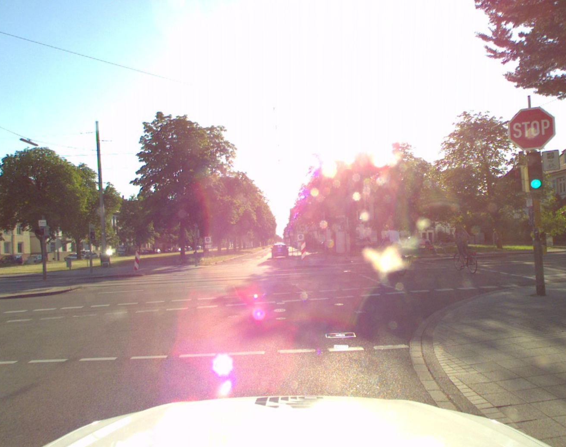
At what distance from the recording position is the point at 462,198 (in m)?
35.4

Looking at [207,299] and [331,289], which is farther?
[331,289]

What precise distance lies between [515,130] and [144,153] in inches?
1297

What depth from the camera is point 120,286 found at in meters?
15.7

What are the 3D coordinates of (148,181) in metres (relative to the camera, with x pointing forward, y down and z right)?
(36.28, -3.58, -11.72)

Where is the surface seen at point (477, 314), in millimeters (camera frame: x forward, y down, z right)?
(7479, 1639, 3508)

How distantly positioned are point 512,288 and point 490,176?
80.8 ft

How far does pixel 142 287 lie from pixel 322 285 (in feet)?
21.6

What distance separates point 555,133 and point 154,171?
31706 millimetres

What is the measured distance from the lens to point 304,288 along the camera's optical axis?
12820 mm

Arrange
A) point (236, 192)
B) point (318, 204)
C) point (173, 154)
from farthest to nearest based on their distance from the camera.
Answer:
point (236, 192) → point (318, 204) → point (173, 154)

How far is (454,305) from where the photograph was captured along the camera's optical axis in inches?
352

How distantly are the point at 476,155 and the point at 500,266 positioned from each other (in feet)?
67.8

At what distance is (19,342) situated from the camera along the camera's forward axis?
276 inches

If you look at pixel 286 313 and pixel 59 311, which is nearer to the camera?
pixel 286 313

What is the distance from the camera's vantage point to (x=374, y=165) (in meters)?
31.9

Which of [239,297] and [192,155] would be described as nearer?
[239,297]

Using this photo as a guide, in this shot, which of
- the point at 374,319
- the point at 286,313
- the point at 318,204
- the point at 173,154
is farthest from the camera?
the point at 318,204

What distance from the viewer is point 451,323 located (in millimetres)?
7068

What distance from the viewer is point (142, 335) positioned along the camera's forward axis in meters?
7.20

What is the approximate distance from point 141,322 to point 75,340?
1.62 metres

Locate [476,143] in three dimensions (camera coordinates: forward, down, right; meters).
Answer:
(34.48, -6.41, 15.89)

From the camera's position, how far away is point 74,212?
61.5m
